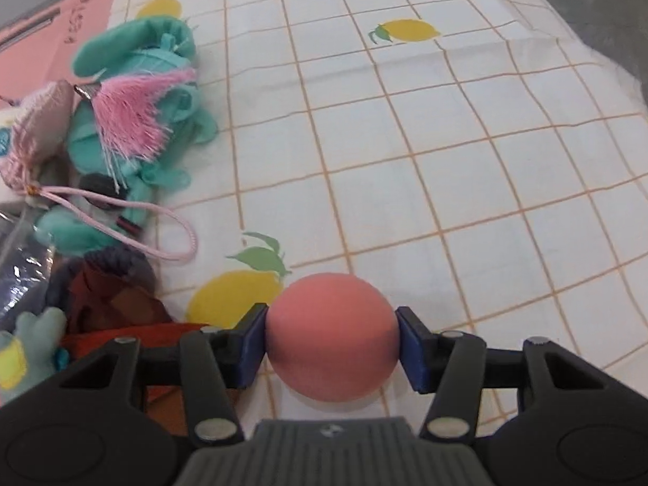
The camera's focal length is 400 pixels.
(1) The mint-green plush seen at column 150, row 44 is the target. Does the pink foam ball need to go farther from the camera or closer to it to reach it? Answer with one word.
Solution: farther
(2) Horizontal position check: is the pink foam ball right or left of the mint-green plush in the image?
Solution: right
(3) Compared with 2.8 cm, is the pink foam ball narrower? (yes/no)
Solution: no
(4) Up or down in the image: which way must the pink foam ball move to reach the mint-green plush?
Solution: up
